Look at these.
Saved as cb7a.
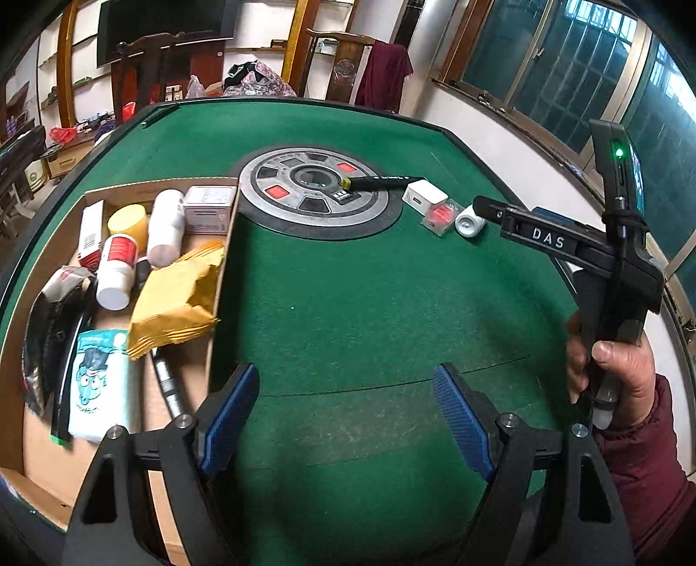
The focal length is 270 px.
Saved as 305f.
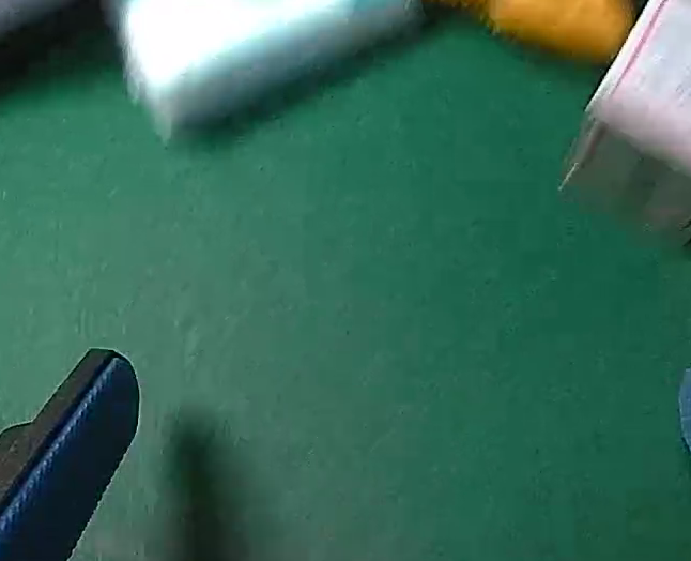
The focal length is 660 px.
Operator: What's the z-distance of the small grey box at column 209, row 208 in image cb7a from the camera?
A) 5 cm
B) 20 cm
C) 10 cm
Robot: B
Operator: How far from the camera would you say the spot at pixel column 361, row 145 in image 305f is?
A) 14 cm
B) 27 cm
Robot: A
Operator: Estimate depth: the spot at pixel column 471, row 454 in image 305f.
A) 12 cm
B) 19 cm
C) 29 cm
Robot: A
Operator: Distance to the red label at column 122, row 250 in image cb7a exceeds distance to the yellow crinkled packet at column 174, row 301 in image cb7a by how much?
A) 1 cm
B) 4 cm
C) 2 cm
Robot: C
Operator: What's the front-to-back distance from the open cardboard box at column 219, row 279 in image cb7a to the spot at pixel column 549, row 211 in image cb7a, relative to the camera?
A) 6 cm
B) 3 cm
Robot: A
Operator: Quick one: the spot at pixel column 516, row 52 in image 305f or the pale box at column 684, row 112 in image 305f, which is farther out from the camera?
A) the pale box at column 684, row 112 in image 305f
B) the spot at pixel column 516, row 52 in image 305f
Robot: B
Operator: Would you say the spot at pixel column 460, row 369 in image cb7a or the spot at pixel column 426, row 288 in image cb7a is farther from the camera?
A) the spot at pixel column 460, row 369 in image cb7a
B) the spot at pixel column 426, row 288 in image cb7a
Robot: B
